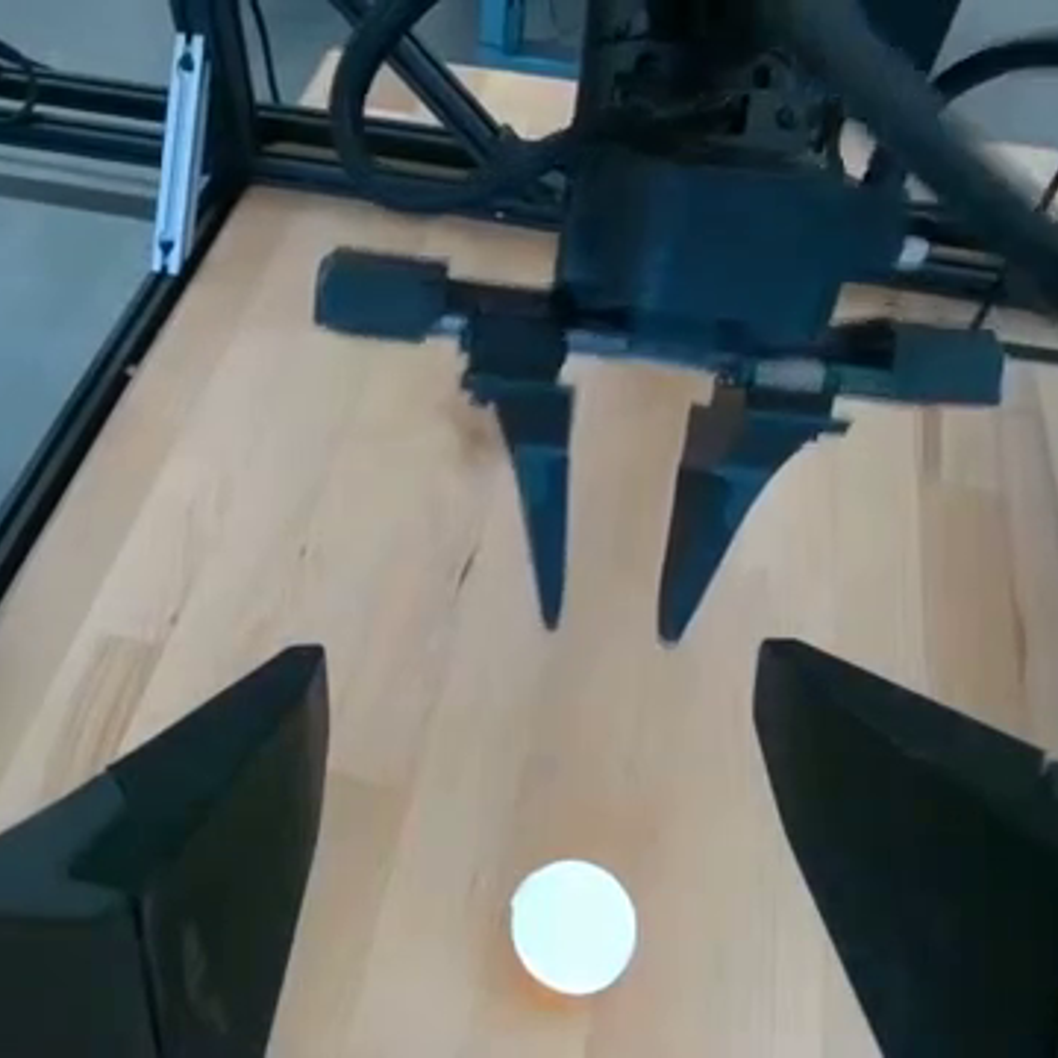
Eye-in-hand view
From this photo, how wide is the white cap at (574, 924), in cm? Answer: 4.7cm.
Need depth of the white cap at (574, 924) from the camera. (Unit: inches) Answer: 13.7in.
